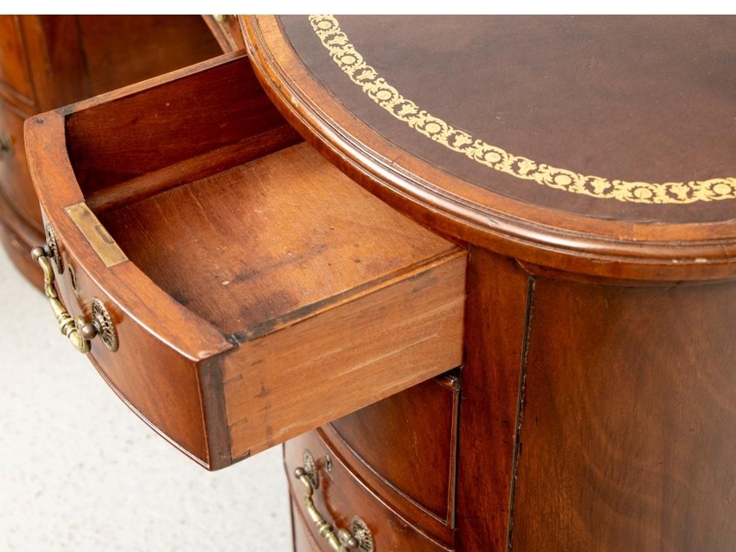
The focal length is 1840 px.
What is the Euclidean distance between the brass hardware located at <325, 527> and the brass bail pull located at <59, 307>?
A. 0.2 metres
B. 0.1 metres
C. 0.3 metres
C.

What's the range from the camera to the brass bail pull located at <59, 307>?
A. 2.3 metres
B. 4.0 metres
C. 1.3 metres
C.

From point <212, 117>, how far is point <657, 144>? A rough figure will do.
0.4 metres

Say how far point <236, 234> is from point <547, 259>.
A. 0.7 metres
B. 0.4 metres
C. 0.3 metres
C.

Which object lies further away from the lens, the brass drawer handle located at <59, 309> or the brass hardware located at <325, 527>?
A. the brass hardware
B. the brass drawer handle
A.

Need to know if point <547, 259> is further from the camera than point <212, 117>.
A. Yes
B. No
B.

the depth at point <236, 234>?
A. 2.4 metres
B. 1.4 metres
B.

